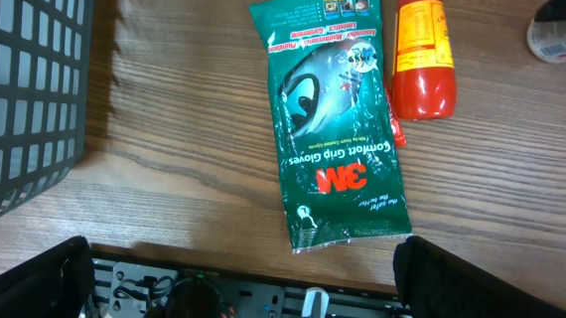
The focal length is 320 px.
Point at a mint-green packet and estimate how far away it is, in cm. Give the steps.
Location: (320, 24)
Edge pixels: (273, 124), (387, 106)
Apparent size = sqrt((387 - 273)^2 + (124 - 106)^2) = 115 px
Real size: about 12.6 cm
Distance = focal length * real size / apparent size = 320 * 12.6 / 115 = 35.1 cm
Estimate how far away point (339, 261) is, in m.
0.391
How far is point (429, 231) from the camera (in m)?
0.388
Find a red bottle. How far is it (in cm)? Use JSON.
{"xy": [423, 78], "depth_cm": 32.3}
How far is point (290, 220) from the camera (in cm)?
37.8
